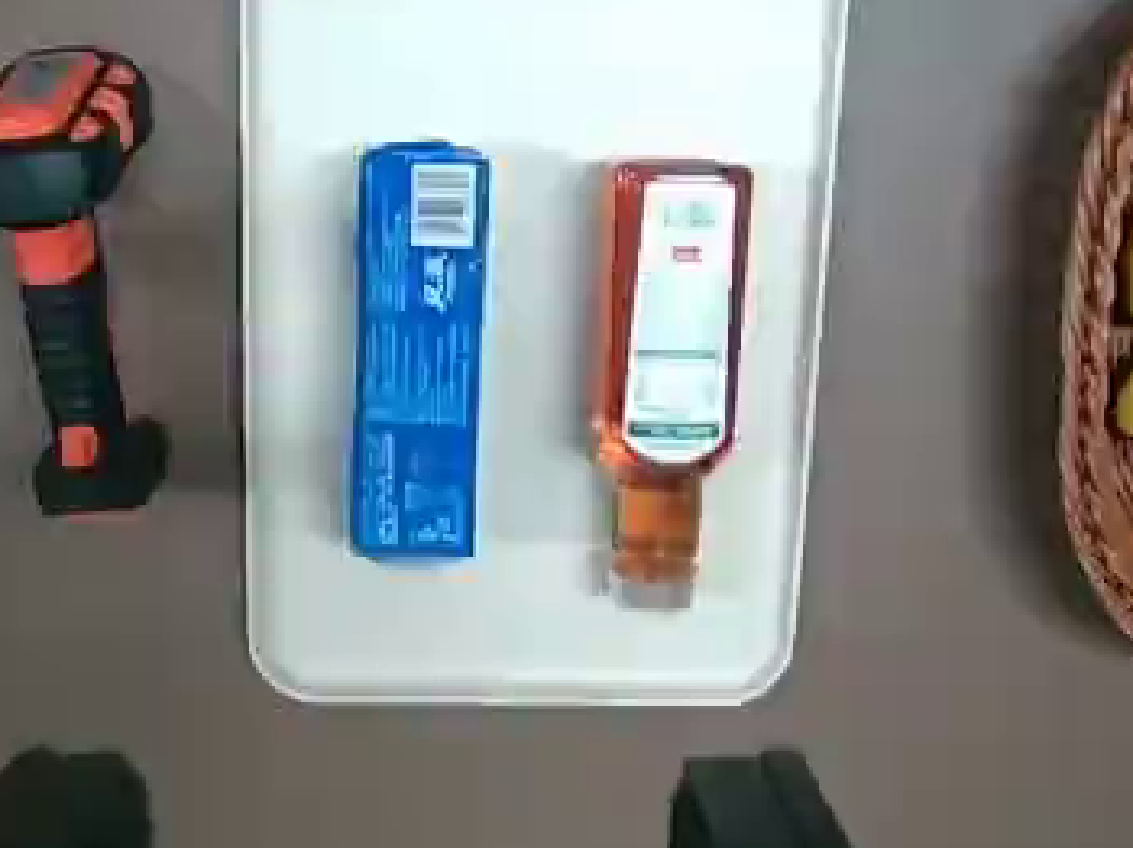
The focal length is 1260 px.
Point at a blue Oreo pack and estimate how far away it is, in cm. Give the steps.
Location: (422, 237)
Opposite edges: (413, 559), (424, 145)
Apparent span = √((424 - 413)² + (559 - 145)²) = 414 px
Physical span ≈ 17.6 cm
Distance = focal length · physical span / apparent span = 1260 · 17.6 / 414 = 53.6 cm
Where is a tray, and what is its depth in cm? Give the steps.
Location: (564, 33)
Opposite edges: (244, 291), (821, 296)
Apparent span = √((821 - 244)² + (296 - 291)²) = 577 px
Physical span ≈ 26.6 cm
Distance = focal length · physical span / apparent span = 1260 · 26.6 / 577 = 58.1 cm
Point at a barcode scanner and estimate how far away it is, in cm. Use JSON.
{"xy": [40, 150], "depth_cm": 46.7}
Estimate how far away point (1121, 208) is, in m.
0.574
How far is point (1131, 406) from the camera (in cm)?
56.3
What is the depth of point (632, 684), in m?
0.622
